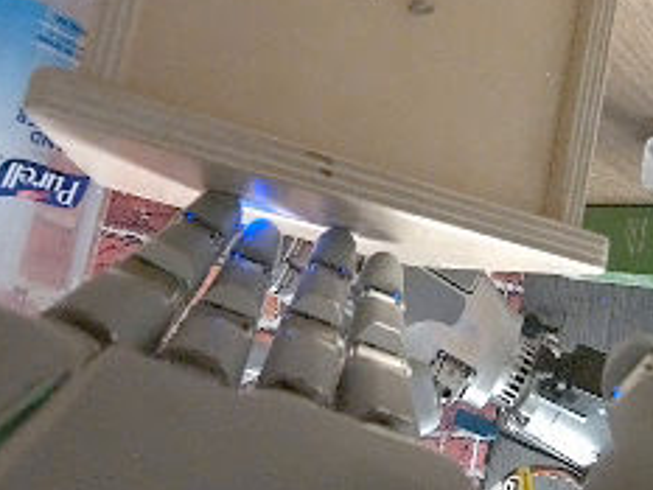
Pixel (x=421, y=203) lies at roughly 14.1 cm from the camera.
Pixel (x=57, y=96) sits 12.3 cm from the camera.
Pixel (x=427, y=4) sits 15.7 cm from the camera.
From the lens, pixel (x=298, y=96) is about 14.3 cm away.
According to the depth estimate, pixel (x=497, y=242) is 15.2 cm from the camera.
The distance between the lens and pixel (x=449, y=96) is 15.9 cm.
